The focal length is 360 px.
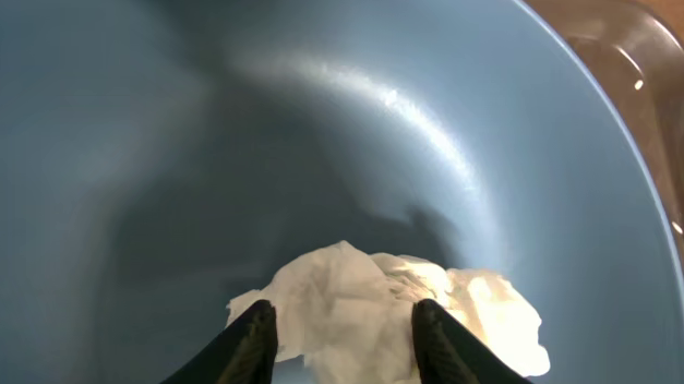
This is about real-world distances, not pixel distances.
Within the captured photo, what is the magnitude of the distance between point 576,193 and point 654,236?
23mm

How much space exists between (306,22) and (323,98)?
2.6 centimetres

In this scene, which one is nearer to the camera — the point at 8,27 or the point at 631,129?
the point at 8,27

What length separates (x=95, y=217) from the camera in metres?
0.101

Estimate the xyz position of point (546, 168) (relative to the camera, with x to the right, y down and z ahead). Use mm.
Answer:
(71, -8, 123)

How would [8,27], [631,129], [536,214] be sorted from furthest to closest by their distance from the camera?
1. [631,129]
2. [536,214]
3. [8,27]

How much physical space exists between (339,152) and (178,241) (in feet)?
0.204

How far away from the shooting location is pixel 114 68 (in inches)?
4.00

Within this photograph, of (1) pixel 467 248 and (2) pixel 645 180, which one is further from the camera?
(1) pixel 467 248

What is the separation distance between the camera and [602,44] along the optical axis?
17.8 cm

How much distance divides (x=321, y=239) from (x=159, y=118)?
0.216 ft

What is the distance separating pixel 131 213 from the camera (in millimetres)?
108

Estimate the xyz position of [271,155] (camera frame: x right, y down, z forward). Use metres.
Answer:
(-0.025, -0.013, 0.125)

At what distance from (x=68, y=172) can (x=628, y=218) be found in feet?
0.541

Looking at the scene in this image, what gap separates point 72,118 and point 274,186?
0.060m

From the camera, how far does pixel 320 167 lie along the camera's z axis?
128mm

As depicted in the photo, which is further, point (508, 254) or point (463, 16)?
point (508, 254)

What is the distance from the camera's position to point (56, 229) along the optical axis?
9.4 centimetres

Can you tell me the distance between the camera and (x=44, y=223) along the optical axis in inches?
3.64

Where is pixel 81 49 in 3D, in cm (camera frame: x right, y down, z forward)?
(-7.0, -3.8, 9.5)

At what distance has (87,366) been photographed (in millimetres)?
99

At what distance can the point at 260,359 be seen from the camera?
81mm

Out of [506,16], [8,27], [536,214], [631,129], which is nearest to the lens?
[8,27]
